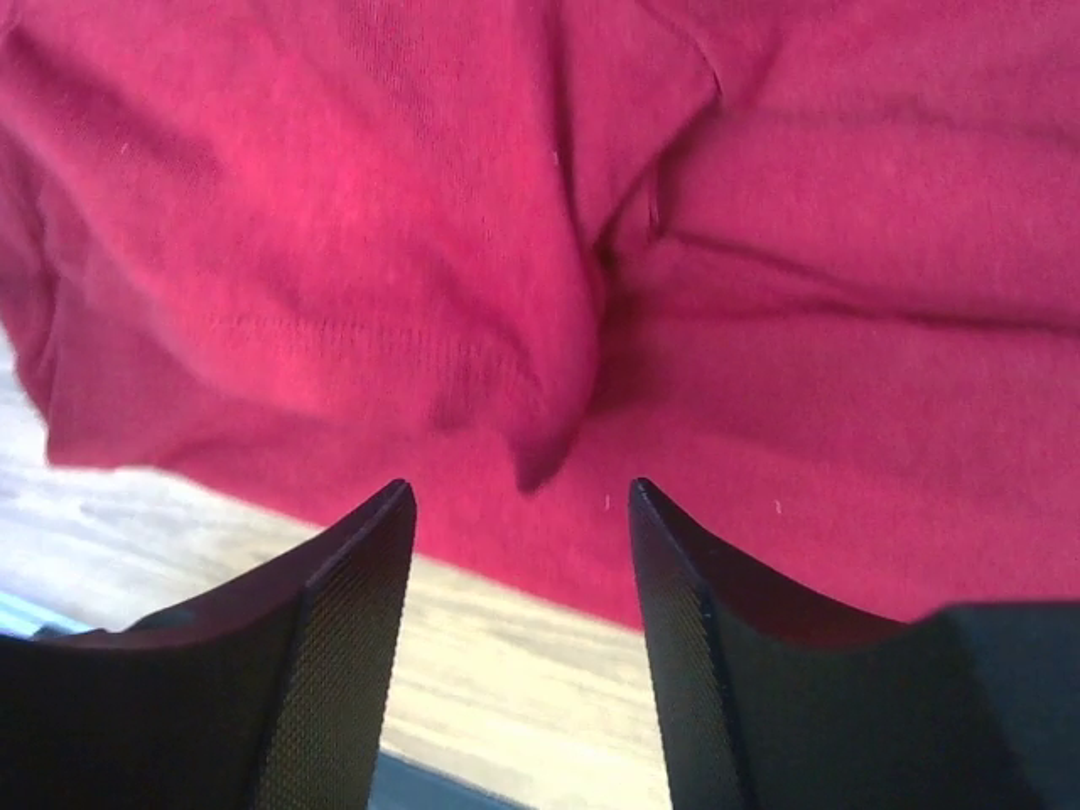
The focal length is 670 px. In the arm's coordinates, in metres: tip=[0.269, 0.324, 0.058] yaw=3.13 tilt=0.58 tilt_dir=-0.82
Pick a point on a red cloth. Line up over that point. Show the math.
Red cloth: at (518, 257)
Where the gripper would land: (558, 447)
Gap right in the image ≈ -0.013 m
Gap up in the image ≈ 0.047 m
Image right, in the arm's axes = (cos(yaw), sin(yaw)) = (cos(3.13), sin(3.13)) = (-1.000, 0.012)
Image up, in the arm's axes = (-sin(yaw), cos(yaw)) = (-0.012, -1.000)
Move = gap right · image right + gap up · image up = -0.013 · (-1.000, 0.012) + 0.047 · (-0.012, -1.000) = (0.012, -0.047) m
New position = tip + move = (0.269, 0.324) + (0.012, -0.047) = (0.281, 0.277) m
Length of the move = √(0.012² + (-0.047)²) = 0.049 m
Lined up already (within 0.02 m)? 0.049 ≥ 0.02, so no
